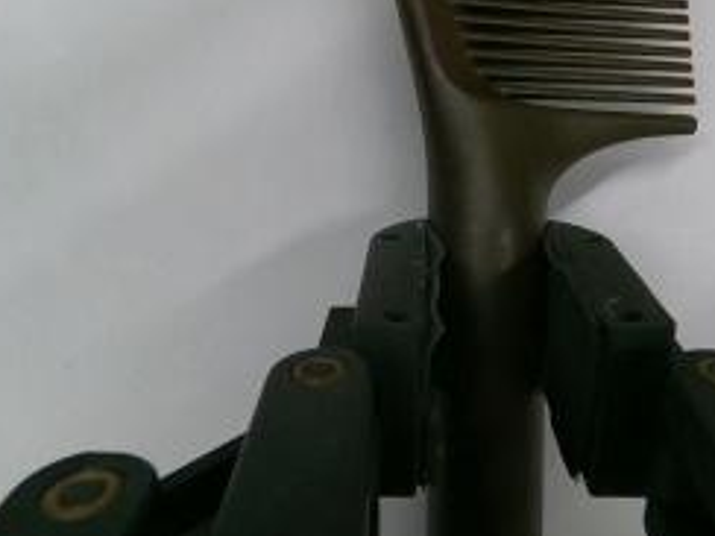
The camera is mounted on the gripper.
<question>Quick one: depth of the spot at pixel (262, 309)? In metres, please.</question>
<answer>It's about 0.115 m away.</answer>
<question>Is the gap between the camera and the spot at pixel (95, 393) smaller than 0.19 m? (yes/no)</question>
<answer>yes</answer>
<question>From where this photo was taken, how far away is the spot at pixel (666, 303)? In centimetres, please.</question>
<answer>Depth: 10.5 cm.</answer>
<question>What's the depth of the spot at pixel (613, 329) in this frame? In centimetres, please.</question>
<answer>Looks like 6.8 cm.</answer>
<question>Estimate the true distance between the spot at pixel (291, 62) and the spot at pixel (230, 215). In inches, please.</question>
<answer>About 1.1 in, straight-line.</answer>
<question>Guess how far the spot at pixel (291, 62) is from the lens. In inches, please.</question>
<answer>Roughly 4.5 in.</answer>
